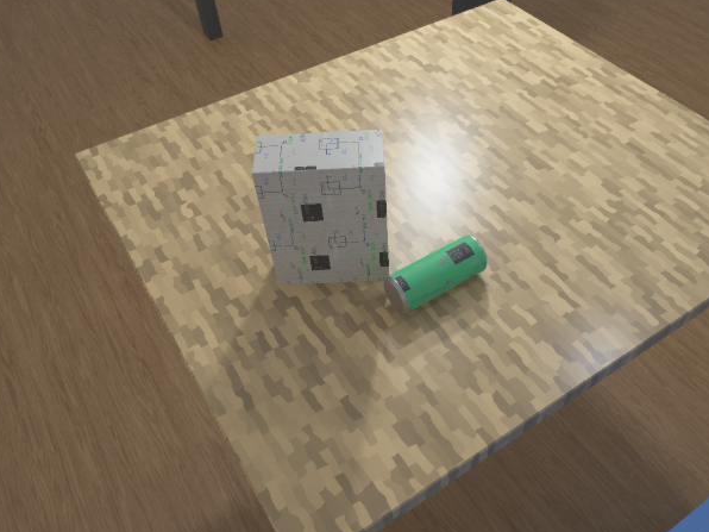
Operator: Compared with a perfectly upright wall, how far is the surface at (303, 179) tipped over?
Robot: Approx. 0 degrees
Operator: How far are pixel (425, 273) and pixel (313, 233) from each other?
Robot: Approx. 148 mm
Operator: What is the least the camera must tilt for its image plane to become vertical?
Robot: Approx. 48 degrees
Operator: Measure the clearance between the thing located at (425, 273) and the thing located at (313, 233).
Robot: Approx. 19 mm
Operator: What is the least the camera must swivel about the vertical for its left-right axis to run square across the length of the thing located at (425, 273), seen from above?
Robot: Approx. 63 degrees
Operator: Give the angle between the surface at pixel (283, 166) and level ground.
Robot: Approx. 2 degrees
